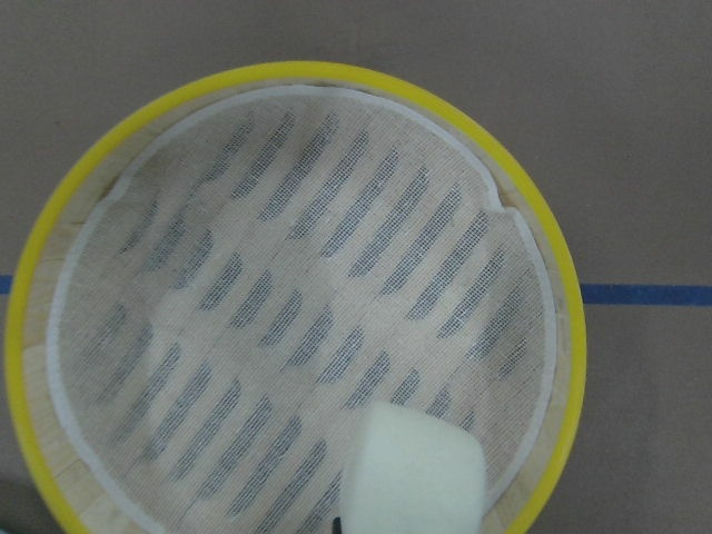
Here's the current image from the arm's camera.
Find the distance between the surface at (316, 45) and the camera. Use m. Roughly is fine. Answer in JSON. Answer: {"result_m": 0.25}
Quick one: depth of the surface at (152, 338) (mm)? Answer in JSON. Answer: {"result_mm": 231}
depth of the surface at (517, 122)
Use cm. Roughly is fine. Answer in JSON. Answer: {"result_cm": 25}
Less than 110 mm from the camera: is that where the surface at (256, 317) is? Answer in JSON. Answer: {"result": false}
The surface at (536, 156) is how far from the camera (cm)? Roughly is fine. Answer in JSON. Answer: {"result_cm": 25}
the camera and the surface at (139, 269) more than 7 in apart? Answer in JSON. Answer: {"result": true}
